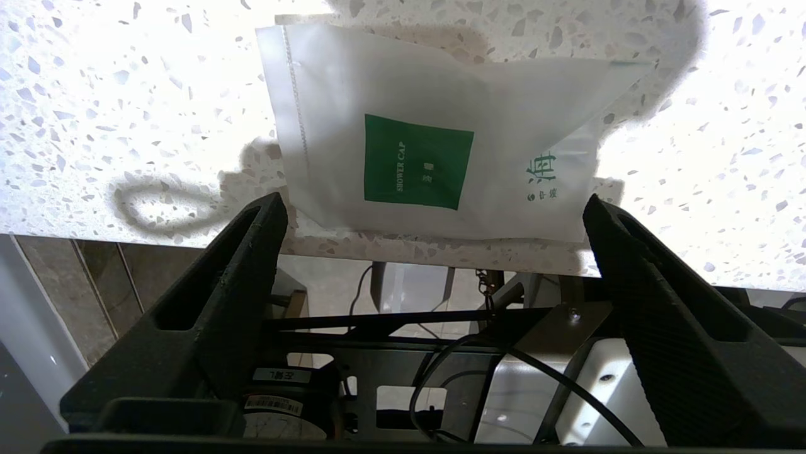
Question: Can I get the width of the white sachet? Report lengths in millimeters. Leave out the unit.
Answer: 57

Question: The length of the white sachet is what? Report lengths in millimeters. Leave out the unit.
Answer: 99

